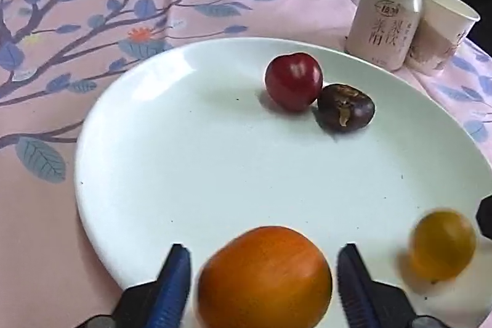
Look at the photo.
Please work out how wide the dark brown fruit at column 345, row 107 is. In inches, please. 1.6
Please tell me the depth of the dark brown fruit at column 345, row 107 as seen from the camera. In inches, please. 10.1
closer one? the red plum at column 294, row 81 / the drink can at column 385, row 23 red plum
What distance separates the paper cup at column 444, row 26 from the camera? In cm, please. 33.9
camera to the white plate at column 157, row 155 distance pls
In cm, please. 21.6
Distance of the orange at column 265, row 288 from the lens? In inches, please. 4.1
